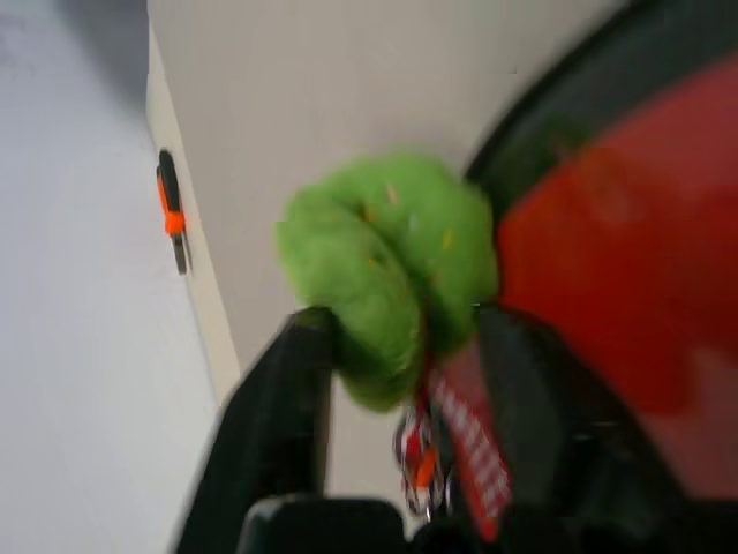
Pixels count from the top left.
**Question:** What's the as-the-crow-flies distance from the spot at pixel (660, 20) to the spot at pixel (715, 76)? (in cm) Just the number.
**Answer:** 1.7

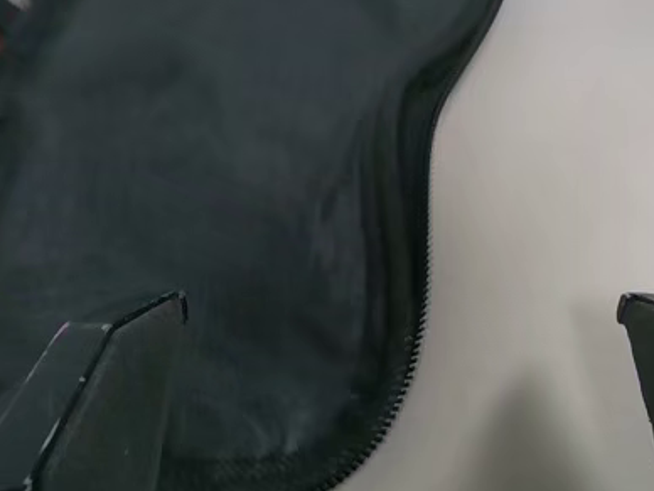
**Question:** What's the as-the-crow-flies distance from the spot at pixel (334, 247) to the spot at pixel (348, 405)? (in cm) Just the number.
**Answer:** 4.1

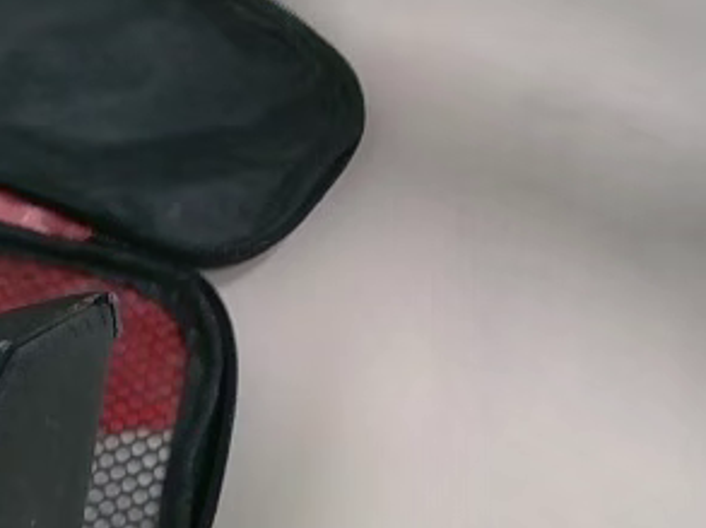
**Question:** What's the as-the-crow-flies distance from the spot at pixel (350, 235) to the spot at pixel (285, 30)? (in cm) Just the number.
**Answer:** 10.1

